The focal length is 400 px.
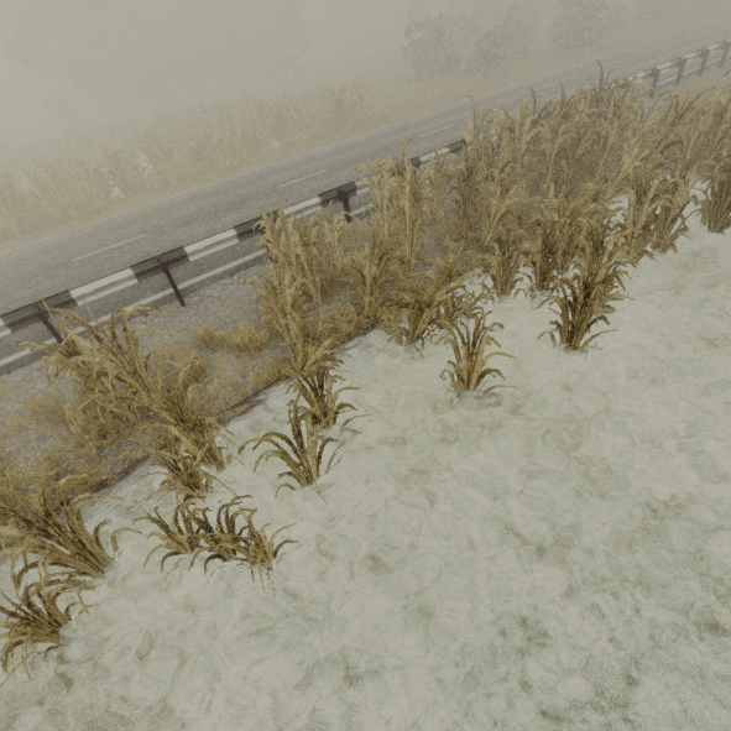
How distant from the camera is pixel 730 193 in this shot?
688 cm

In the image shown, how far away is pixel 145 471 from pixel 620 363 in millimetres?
6677

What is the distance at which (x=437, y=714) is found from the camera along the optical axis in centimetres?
311

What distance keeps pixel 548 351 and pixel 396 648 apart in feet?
15.4

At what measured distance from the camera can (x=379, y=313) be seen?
6205 mm

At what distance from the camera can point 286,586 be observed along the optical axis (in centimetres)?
399

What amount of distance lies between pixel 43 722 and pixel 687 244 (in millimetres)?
11298

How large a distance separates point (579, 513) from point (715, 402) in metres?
2.53

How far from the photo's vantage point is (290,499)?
4.81 meters

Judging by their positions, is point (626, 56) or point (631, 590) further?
point (626, 56)

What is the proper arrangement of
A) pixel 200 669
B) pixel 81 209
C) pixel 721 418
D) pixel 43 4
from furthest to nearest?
pixel 43 4 → pixel 81 209 → pixel 721 418 → pixel 200 669

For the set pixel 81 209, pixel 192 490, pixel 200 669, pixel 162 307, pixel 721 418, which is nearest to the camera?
pixel 200 669

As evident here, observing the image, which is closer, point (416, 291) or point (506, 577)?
point (506, 577)

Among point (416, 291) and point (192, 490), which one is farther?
point (416, 291)

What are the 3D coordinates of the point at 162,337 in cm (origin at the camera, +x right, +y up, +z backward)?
(-346, 48, -667)

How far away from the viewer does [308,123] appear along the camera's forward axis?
1860cm

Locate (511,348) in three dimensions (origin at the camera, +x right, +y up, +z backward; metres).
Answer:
(2.35, 0.27, -6.48)

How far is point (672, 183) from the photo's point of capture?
6.29m

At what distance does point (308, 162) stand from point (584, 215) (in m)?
10.5

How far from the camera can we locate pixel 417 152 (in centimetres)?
1281

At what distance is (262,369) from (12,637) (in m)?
3.69
